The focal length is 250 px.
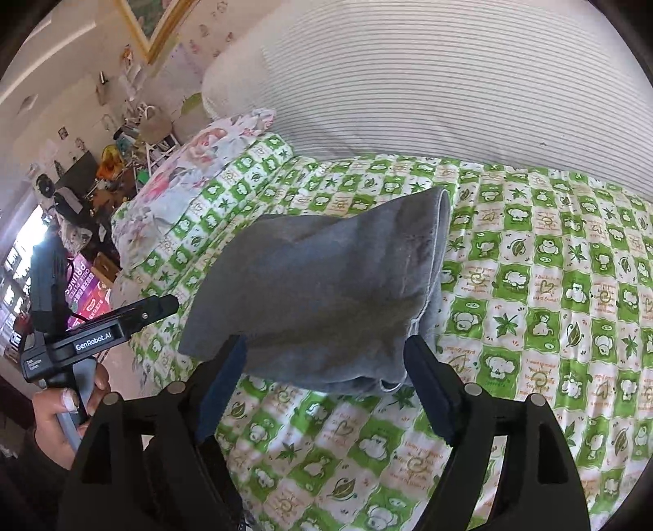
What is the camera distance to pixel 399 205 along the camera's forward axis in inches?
9.66

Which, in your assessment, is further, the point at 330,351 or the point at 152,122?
the point at 152,122

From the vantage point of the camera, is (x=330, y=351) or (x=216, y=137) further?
(x=216, y=137)

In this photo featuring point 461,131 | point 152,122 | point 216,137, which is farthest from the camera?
point 152,122

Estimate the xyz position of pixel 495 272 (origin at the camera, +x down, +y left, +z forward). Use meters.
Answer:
(0.003, -0.180, 0.220)

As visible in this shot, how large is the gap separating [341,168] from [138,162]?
1.768 m

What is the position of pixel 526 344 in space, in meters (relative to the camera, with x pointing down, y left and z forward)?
(0.065, -0.175, 0.157)

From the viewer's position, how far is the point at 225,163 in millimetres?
451

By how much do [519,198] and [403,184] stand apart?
0.178 meters

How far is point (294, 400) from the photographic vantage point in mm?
235

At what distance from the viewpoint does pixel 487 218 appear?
261 millimetres

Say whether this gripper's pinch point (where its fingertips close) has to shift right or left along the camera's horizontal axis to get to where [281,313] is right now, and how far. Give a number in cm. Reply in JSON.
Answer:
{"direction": "left", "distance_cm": 4.5}

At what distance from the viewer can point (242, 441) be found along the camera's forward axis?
219mm

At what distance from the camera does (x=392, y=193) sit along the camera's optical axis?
14.05 inches

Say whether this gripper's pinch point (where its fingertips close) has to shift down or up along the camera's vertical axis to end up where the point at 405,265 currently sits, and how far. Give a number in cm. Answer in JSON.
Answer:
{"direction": "up", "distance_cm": 4.0}

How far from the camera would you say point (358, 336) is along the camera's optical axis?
0.610 ft

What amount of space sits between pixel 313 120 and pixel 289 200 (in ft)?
0.732

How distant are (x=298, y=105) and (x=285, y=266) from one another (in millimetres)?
424

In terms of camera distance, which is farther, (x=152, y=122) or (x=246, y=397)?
(x=152, y=122)

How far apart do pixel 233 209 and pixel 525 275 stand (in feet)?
1.712

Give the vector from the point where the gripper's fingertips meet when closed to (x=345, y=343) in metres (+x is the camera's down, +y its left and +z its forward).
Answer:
(0.020, -0.015, 0.057)

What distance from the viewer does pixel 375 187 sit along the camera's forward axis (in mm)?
379

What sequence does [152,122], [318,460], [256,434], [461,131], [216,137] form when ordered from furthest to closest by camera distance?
1. [152,122]
2. [216,137]
3. [461,131]
4. [256,434]
5. [318,460]

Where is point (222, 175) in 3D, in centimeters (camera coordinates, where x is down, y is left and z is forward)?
(-19.6, 21.4, 47.1)

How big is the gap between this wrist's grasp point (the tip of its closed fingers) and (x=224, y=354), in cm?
5.5

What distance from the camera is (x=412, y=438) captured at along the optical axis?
0.512ft

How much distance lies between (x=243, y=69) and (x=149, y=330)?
632 mm
